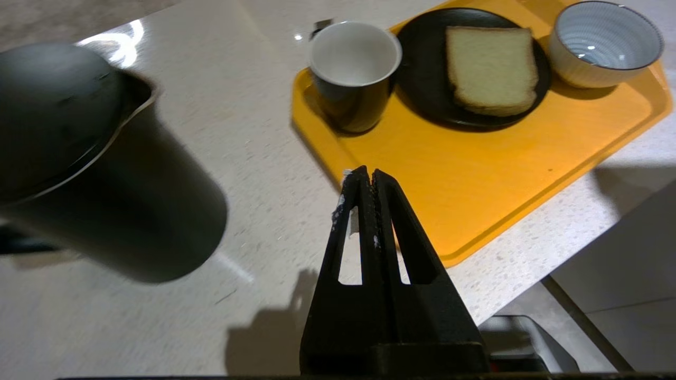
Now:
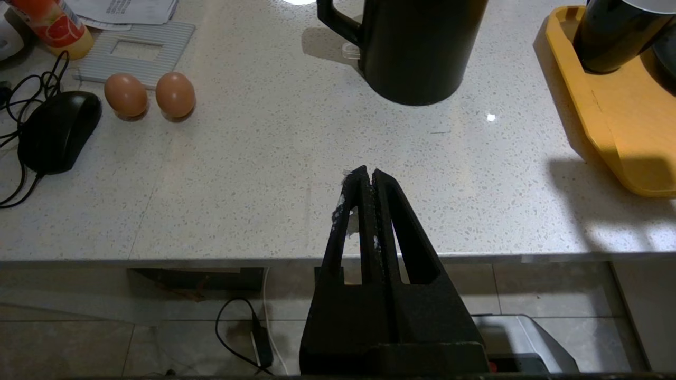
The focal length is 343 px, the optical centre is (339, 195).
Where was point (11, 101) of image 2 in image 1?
out of view
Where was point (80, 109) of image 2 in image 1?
out of view
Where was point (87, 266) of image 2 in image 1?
out of view
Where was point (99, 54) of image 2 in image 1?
out of view
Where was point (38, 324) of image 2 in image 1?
out of view
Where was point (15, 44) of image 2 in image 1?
out of view
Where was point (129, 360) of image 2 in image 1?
out of view
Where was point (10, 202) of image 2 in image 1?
out of view
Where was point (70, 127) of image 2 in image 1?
out of view
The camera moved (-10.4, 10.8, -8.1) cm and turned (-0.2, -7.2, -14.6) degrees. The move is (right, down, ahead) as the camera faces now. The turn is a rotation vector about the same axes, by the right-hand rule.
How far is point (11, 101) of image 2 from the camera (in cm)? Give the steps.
In image 1: out of view, so can't triangulate
Depth by eye ~ 43.9 cm
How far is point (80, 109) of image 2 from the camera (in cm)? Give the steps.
In image 1: out of view, so can't triangulate
Depth by eye ~ 40.4 cm
